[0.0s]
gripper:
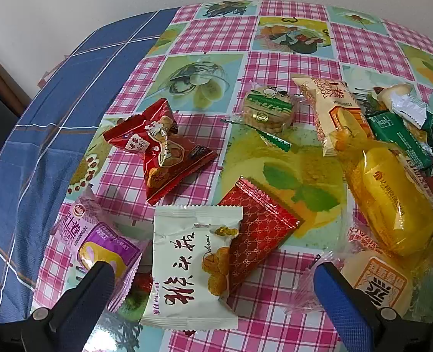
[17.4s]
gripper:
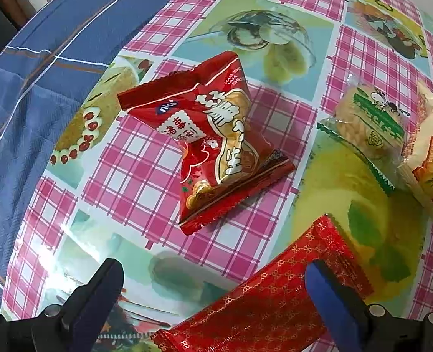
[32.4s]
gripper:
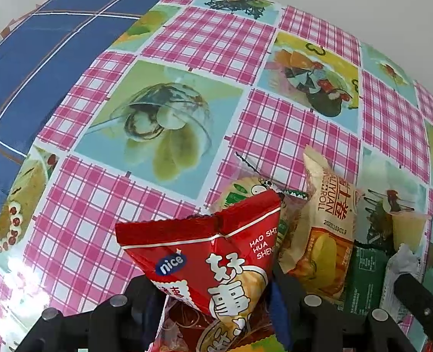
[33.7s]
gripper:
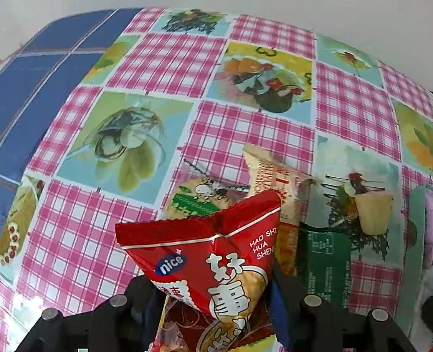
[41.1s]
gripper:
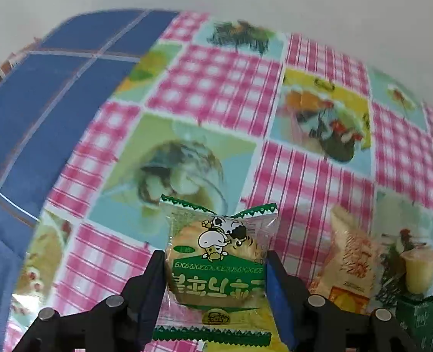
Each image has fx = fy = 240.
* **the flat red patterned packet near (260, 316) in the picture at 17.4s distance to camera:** 104 mm
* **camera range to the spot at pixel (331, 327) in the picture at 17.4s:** 73 mm
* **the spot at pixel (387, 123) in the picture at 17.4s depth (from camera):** 120 mm
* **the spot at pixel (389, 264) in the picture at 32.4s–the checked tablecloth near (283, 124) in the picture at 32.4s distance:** 145 mm
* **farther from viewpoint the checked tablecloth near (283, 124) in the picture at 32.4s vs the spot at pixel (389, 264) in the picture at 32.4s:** the checked tablecloth near (283, 124) in the picture at 32.4s
